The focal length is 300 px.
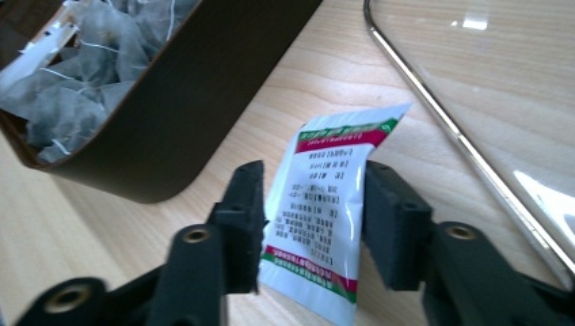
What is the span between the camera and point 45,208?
0.745 feet

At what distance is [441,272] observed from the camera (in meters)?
0.061

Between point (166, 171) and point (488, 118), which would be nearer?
point (488, 118)

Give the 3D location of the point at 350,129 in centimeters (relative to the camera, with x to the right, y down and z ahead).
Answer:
(2.2, -1.1, 10.0)

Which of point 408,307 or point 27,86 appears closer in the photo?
point 408,307

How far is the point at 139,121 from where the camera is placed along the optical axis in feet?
0.440

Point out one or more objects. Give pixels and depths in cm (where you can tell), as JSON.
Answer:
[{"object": "table", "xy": [87, 238], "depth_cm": 19.5}, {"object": "white packet", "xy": [326, 204], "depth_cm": 10.4}, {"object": "glass lid", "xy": [488, 75]}, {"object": "brown box", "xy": [183, 116], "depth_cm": 15.0}]

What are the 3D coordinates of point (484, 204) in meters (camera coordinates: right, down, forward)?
(0.077, 0.016, 0.114)

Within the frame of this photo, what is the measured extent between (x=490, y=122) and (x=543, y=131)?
0.018 metres

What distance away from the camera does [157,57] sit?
0.421ft

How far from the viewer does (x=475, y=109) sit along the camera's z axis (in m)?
0.130

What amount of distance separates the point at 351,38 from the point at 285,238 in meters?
0.122

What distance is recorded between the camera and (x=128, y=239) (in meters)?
0.180

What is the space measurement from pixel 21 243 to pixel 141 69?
0.177 m

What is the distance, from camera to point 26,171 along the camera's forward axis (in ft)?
0.849

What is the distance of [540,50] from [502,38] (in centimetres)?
1.6

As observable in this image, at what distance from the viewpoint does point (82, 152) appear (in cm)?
12.5

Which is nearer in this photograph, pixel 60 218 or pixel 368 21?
pixel 368 21
